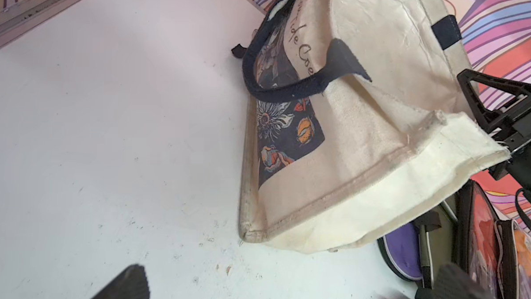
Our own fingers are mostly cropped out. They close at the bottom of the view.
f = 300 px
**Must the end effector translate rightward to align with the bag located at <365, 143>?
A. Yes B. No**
A

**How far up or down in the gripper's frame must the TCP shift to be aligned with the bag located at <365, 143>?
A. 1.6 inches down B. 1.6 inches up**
A

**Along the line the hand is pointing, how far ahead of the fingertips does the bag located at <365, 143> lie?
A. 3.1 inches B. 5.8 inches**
B

